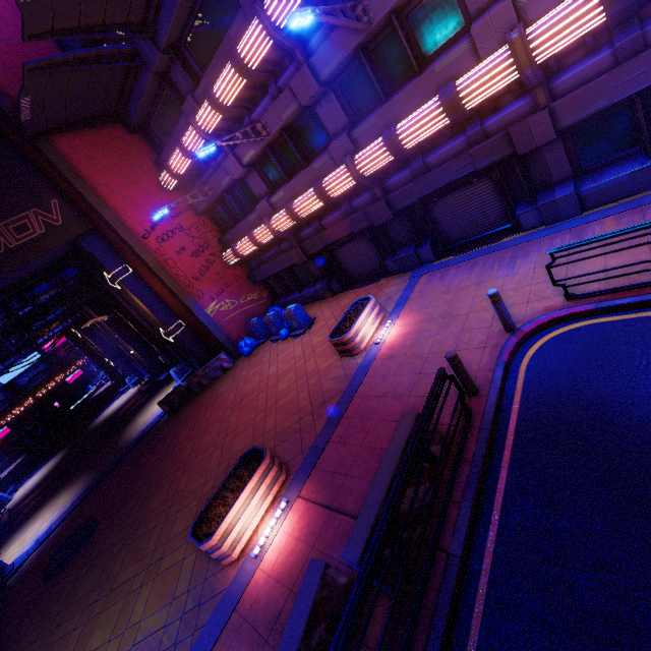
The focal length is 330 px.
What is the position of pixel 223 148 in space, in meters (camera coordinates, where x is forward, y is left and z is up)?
(13.74, 4.32, 7.49)

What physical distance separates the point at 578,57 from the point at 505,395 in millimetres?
8004

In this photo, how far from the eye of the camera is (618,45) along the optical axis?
6.95 m

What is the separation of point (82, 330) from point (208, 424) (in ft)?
77.8

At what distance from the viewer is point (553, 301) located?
707 cm

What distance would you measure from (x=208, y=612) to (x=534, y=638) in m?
5.52

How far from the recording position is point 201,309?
54.7 ft

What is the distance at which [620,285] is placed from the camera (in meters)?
6.34

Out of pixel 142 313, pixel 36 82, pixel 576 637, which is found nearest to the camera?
pixel 576 637

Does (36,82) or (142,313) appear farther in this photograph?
(142,313)

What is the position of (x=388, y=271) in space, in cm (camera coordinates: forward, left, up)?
(1402, -269, 234)

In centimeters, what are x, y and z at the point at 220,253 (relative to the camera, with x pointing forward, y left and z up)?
(1803, 583, 397)

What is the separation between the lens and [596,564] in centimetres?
373

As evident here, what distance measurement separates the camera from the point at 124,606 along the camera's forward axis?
7.61 metres

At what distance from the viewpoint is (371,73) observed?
946 centimetres

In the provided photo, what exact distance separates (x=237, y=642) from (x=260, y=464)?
286 centimetres

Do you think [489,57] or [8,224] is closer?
[489,57]

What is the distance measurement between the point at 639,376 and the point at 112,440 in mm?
24165

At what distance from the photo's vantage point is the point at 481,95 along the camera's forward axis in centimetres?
808

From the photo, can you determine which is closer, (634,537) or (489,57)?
(634,537)

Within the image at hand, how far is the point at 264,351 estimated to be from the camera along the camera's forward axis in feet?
52.5

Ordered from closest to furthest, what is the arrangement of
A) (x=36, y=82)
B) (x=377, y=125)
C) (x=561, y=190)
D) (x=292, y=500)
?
(x=292, y=500)
(x=561, y=190)
(x=377, y=125)
(x=36, y=82)

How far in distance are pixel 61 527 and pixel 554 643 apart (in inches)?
706
